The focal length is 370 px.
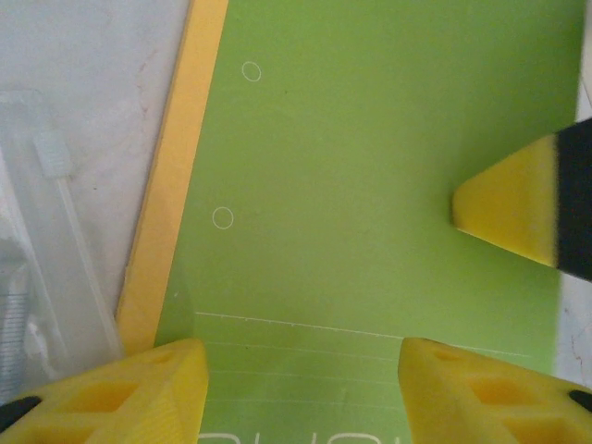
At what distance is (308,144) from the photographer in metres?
0.12

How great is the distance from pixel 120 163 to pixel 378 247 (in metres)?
0.09

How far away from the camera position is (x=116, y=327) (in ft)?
0.29

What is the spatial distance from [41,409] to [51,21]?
0.08 meters

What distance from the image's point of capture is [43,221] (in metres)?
0.08

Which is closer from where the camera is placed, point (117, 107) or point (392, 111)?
point (117, 107)

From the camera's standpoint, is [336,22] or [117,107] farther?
[336,22]

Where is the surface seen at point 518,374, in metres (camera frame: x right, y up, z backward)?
(0.043, -0.030, -0.070)

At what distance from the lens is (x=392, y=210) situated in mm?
132

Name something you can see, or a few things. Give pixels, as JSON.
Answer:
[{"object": "clear plastic packet", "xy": [45, 268]}]

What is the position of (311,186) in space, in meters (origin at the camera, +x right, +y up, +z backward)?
(0.005, 0.011, -0.117)

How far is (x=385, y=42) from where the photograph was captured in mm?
137

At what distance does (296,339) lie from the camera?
0.359ft

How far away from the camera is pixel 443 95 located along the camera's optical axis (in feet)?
0.50

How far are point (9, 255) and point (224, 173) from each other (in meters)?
0.05

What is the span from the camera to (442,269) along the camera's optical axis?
14.2cm

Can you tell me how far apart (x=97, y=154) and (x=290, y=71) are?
64 mm
